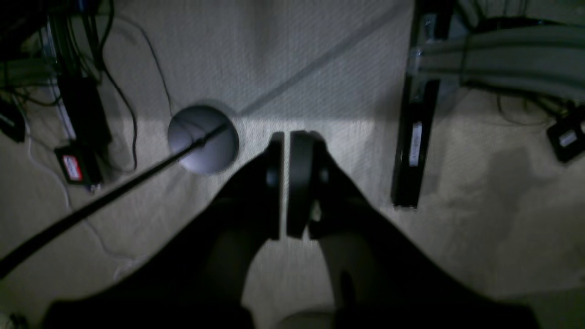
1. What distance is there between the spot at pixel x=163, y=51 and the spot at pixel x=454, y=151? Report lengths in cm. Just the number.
47.9
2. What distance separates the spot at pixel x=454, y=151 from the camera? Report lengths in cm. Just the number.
37.4
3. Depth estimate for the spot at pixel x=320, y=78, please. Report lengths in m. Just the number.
0.366
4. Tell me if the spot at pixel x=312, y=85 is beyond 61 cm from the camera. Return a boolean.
false
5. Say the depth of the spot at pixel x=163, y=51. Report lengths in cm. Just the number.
39.5
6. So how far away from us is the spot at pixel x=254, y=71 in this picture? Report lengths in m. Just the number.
0.380
